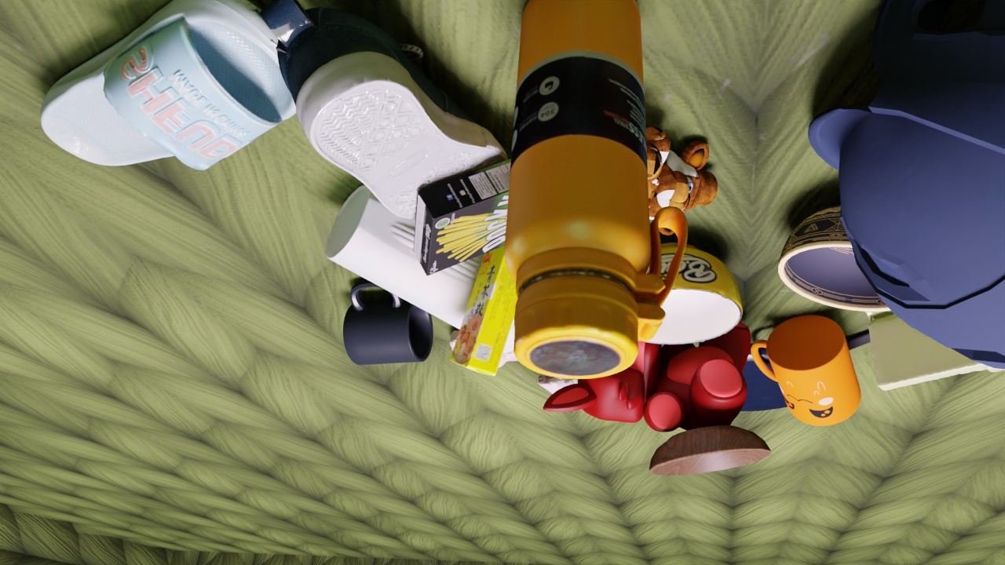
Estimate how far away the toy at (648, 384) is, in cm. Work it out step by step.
Opposite edges: (543, 409), (743, 368)
Actual span across the view ≈ 21.8 cm
Span in the image = sqrt((743 - 543)^2 + (409 - 368)^2) = 204 px
Focal length ≈ 720 px
Depth = focal length * actual span / span in the image = 720 * 21.8 / 204 = 76.9 cm
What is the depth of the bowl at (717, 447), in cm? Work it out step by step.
Opposite edges: (649, 464), (768, 446)
Actual span across the view ≈ 11.8 cm
Span in the image = sqrt((768 - 649)^2 + (464 - 446)^2) = 120 px
Depth = focal length * actual span / span in the image = 720 * 11.8 / 120 = 70.8 cm
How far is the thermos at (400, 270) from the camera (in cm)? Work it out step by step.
Opposite edges: (336, 217), (471, 292)
Actual span across the view ≈ 14.2 cm
Span in the image = sqrt((471 - 336)^2 + (292 - 217)^2) = 154 px
Depth = focal length * actual span / span in the image = 720 * 14.2 / 154 = 66.4 cm
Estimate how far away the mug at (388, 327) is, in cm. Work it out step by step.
Opposite edges: (343, 322), (432, 322)
Actual span across the view ≈ 9.8 cm
Span in the image = 432 - 343 = 89 px
Depth = focal length * actual span / span in the image = 720 * 9.8 / 89 = 79.3 cm
